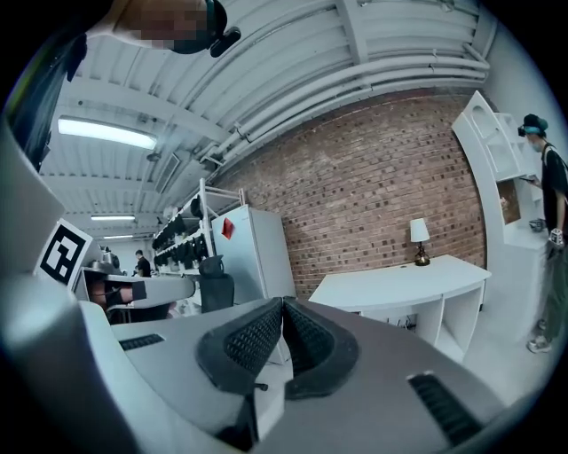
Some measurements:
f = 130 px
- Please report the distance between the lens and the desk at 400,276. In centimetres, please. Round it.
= 79
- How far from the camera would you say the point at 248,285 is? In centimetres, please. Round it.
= 103
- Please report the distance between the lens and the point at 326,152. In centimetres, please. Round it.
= 130
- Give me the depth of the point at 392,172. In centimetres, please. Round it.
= 101
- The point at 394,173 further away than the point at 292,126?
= no
